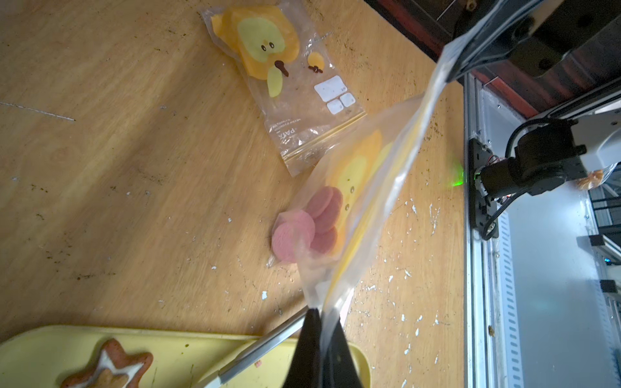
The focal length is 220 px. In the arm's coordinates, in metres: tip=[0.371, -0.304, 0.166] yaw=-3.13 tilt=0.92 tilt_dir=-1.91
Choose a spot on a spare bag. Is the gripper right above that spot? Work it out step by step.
Spare bag: pixel (296, 87)
Going straight down, the gripper lands at: (258, 301)
Error right in the picture ≈ 0.027 m
Error up in the picture ≈ 0.265 m
Picture right, in the arm's axes = (cos(yaw), sin(yaw)) = (cos(-3.13), sin(-3.13)) = (-1.000, -0.012)
Picture up, in the arm's axes = (-sin(yaw), cos(yaw)) = (0.012, -1.000)
Move = error right * picture right + error up * picture up = 0.027 * (-1.000, -0.012) + 0.265 * (0.012, -1.000) = (-0.024, -0.265) m
Target = tip + move = (0.371, -0.304) + (-0.024, -0.265) = (0.347, -0.569) m
Distance to move = sqrt((-0.024)^2 + (-0.265)^2) = 0.266 m
Lined up (within 0.02 m)? 0.266 >= 0.02, so no
